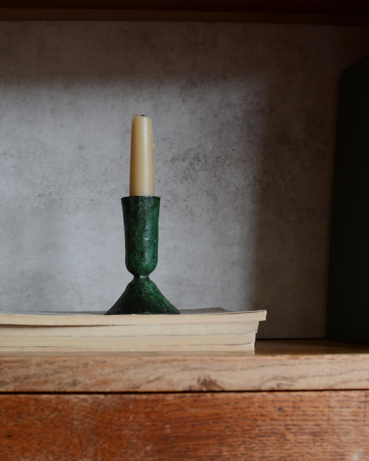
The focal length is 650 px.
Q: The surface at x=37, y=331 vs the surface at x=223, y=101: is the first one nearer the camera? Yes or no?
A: Yes
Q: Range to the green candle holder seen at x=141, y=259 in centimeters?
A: 61.4cm
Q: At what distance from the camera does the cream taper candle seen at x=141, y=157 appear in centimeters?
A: 61.6cm
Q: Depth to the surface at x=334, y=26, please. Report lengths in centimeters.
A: 81.4cm
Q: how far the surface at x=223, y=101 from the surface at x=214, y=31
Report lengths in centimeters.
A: 8.8cm
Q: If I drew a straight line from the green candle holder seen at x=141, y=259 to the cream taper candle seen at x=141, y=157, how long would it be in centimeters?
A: 9.6cm
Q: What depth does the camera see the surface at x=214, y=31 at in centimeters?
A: 80.7cm
